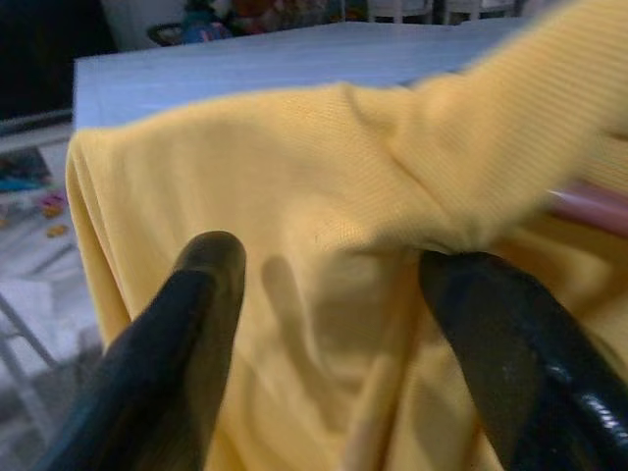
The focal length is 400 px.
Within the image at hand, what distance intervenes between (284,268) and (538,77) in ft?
0.255

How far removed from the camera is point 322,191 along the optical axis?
0.097 m

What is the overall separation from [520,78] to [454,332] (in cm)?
4.9

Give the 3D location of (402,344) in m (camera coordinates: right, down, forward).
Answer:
(0.023, 0.031, 0.110)

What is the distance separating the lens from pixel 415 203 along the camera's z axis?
79mm

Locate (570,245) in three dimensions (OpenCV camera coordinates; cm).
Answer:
(5.7, 0.3, 8.9)

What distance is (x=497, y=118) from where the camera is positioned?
7.1cm

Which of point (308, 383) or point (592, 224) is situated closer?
point (592, 224)

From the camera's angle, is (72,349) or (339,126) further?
(72,349)

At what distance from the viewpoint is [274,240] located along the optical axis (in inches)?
4.59

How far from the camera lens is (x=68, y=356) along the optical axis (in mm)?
1011

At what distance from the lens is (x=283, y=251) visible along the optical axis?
11.5cm

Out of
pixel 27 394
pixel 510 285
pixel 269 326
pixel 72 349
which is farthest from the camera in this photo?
pixel 72 349

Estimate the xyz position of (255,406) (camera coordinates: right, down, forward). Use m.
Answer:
(-0.026, 0.072, 0.165)

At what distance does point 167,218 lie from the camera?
137 millimetres

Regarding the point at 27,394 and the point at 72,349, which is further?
the point at 72,349

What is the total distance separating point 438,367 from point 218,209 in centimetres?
8.0

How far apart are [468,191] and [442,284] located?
0.066ft

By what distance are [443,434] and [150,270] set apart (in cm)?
11.1

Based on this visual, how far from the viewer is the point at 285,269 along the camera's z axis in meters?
0.117

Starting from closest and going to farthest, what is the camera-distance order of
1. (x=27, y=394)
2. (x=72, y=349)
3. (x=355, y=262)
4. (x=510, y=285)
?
1. (x=510, y=285)
2. (x=355, y=262)
3. (x=27, y=394)
4. (x=72, y=349)

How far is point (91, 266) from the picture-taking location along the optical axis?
6.24 inches

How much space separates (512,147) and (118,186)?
12.5cm
